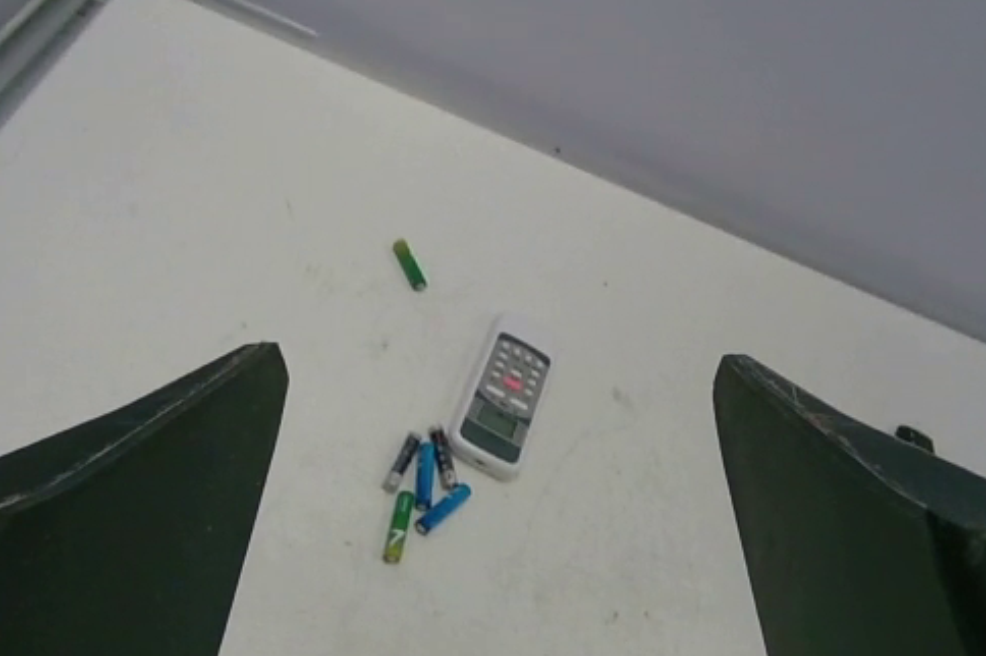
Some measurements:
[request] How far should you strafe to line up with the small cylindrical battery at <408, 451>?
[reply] Left by 0.071m
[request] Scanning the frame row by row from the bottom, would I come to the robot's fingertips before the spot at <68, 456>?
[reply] No
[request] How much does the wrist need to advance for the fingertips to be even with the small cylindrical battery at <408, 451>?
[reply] 0.154m
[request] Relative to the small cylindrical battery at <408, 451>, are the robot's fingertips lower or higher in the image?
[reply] Higher
